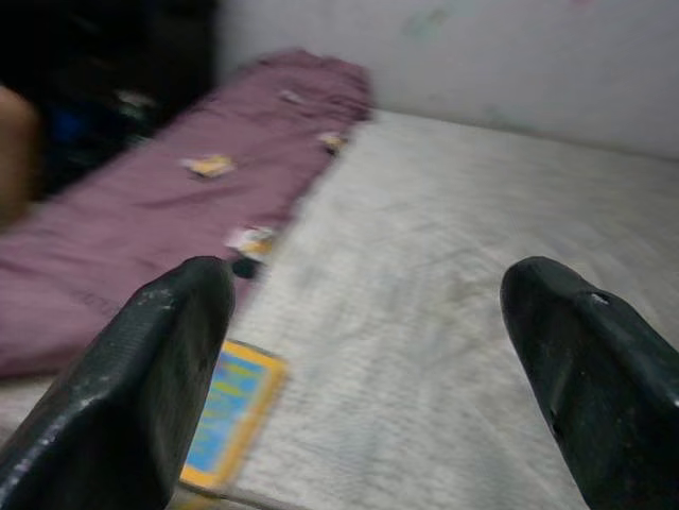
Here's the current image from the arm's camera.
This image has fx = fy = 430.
Query: distance camera the book at x=228, y=408
I need it in inches.
Result: about 18.8 inches
Query: Tell me the distance from the viewpoint to the point at x=527, y=200. I need it in inches.
Result: about 39.7 inches
Query: Straight-line distance, the book at x=228, y=408 to the point at x=273, y=468? I need it in inches.
Result: about 3.2 inches
Query: Which one's further back, the point at x=300, y=175 or the point at x=207, y=471?
Result: the point at x=300, y=175
Query: What's the camera depth reading for the point at x=204, y=166? I need it in inches.
Result: about 36.9 inches
Query: What's the straight distance from the point at x=527, y=200 over to the point at x=300, y=175? I need it in inches.
Result: about 20.9 inches
